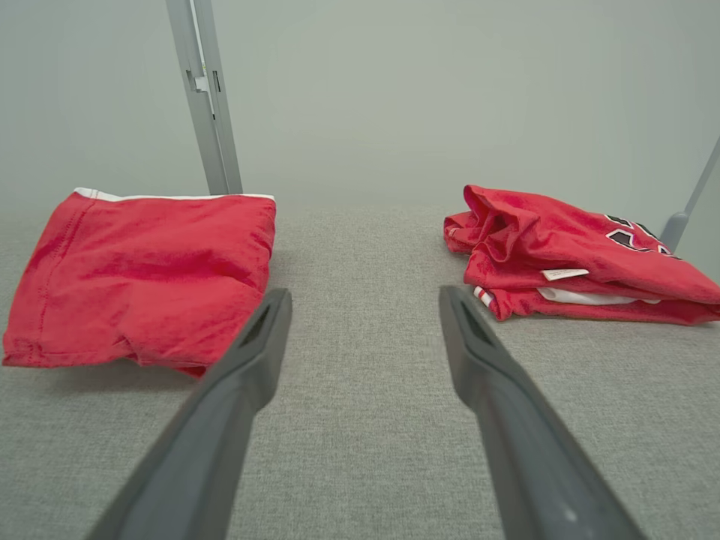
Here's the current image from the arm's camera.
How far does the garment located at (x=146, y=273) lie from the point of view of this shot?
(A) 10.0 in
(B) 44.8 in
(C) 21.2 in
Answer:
(A) 10.0 in
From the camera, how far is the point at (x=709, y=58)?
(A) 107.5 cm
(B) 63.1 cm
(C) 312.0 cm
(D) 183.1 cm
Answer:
(B) 63.1 cm
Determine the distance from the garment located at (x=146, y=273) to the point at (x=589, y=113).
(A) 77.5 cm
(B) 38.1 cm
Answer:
(A) 77.5 cm
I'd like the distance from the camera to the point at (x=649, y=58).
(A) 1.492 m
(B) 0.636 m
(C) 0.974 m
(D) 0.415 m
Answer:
(B) 0.636 m
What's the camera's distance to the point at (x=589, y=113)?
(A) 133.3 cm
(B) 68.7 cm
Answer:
(B) 68.7 cm
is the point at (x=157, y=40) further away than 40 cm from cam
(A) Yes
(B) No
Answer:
(A) Yes
